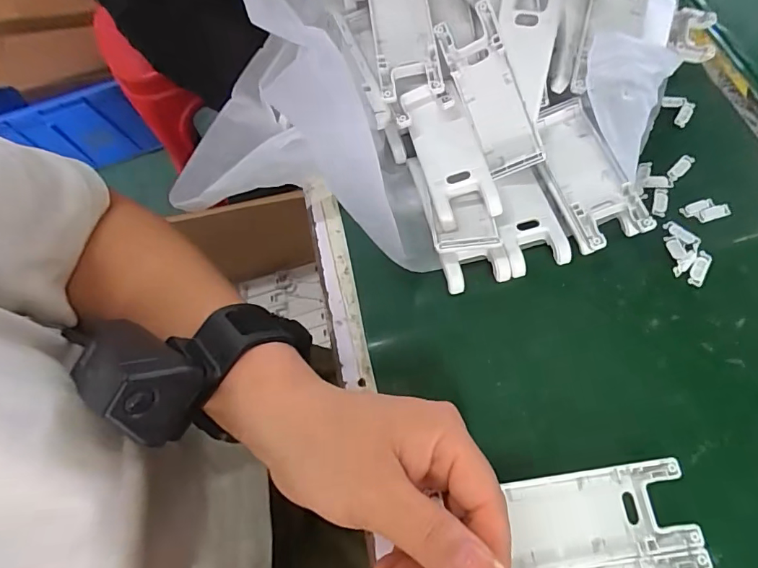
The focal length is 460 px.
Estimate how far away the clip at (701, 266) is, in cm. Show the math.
Edge pixels: (705, 252), (692, 286)
Real size ~ 2.2 cm
Apparent size = sqrt((705 - 692)**2 + (286 - 252)**2) = 36 px
Distance from the camera = focal length * real size / apparent size = 460 * 2.2 / 36 = 28.1 cm
